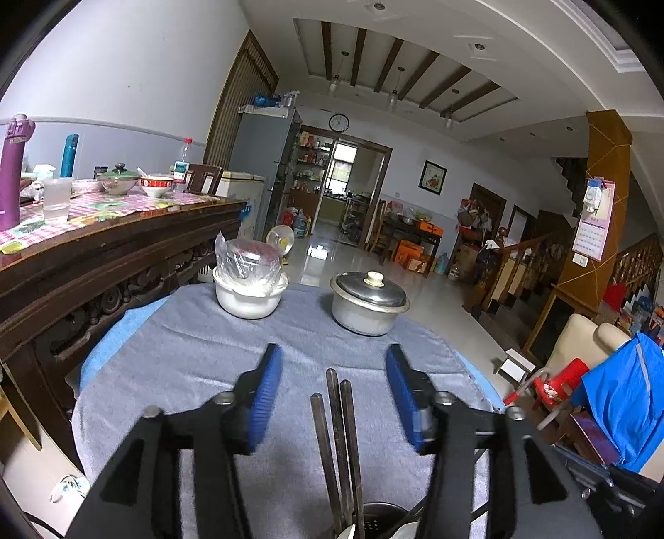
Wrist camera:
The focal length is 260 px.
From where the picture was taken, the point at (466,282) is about 14.6 ft away.
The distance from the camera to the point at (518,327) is 7.6 ft.
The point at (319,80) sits 10.4 ft from the camera.
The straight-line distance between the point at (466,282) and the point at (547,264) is 6.0 ft.
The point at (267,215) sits 9.5 ft from the camera.
